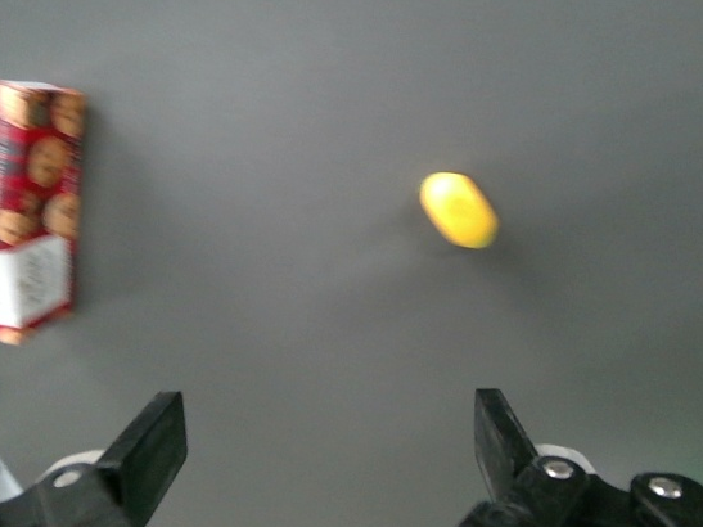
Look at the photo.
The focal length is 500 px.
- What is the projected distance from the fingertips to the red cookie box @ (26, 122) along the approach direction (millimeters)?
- 307 mm
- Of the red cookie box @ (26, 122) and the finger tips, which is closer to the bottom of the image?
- the finger tips
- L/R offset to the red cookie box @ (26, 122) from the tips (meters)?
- left by 0.290 m
